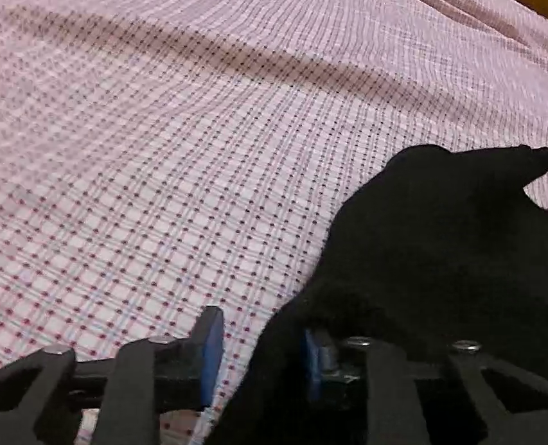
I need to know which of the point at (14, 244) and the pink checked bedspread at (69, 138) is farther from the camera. The pink checked bedspread at (69, 138)
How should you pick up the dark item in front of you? Pinch a raised fold of the cloth and lift it gently, without catching the fabric beneath.
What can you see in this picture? I can see a crumpled piece of dark cloth lying on a pale pinkish checked fabric, with my black gripper parts along the bottom edge.
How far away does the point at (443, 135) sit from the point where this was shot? Approximately 0.354 meters
